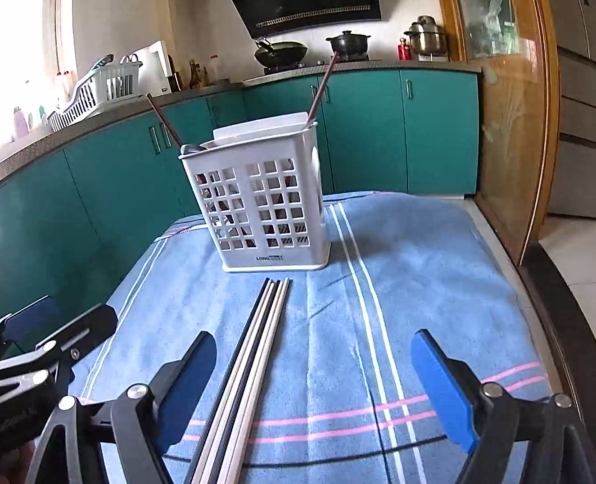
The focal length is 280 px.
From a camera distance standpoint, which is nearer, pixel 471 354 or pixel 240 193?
pixel 471 354

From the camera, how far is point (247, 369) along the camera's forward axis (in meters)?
0.22

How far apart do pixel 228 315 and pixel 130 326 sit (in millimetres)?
141

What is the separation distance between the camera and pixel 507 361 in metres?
0.16

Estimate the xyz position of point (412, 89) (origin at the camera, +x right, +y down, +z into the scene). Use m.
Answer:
(0.555, -0.778, 1.156)

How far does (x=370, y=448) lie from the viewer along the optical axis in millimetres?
142

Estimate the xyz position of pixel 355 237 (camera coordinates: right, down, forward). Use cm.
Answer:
(7.4, -0.7, 35.4)

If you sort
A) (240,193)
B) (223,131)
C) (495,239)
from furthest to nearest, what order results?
(495,239) → (223,131) → (240,193)

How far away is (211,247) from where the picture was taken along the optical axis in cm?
40.6

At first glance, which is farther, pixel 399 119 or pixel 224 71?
pixel 224 71

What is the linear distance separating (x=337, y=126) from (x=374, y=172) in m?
0.32

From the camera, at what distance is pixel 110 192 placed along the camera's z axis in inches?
25.24

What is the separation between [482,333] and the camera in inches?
7.67

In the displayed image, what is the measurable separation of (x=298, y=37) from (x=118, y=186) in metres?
1.59

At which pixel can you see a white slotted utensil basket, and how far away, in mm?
[260,206], 288 mm

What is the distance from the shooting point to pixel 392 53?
4.761 feet

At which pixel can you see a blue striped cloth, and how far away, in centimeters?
(431, 283), 26.0 centimeters

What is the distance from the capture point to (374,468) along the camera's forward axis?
13.0cm

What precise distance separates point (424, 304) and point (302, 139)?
192 mm
